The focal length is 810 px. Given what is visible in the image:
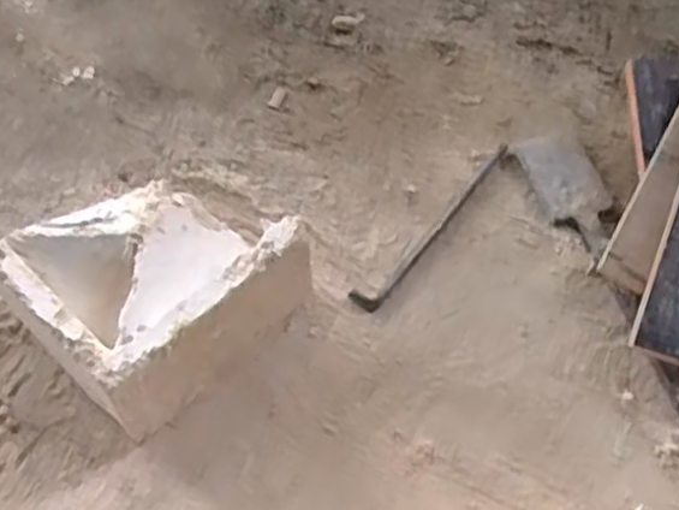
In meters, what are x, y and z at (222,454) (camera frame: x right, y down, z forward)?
(-0.092, 0.157, 0.640)

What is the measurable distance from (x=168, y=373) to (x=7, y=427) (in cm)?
15.5

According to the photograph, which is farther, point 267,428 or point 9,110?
point 9,110

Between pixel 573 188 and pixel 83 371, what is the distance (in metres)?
0.478

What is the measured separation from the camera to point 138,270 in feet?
2.088

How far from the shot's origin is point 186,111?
0.850 m

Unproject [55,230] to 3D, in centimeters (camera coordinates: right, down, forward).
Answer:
(-23.2, -2.0, 66.1)

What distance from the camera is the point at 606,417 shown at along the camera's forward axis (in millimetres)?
676

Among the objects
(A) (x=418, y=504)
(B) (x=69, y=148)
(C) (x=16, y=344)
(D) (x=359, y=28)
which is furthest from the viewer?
(D) (x=359, y=28)

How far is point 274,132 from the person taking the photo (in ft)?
2.747

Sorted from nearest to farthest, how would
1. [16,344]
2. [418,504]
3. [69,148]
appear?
1. [418,504]
2. [16,344]
3. [69,148]

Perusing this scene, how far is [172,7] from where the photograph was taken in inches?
35.89

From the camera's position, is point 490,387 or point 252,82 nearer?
point 490,387

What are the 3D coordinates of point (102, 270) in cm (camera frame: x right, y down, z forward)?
(-19.0, 1.2, 64.9)

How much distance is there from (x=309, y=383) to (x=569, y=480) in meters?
0.221

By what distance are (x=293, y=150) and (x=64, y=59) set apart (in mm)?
272

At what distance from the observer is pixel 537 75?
0.867 m

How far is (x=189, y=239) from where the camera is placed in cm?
67.3

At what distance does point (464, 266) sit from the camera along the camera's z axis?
73.6 cm

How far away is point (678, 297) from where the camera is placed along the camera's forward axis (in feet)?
2.241

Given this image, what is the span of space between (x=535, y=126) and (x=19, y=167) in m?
0.517

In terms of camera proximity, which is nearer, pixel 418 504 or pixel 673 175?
pixel 418 504

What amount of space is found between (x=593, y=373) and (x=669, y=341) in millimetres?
67
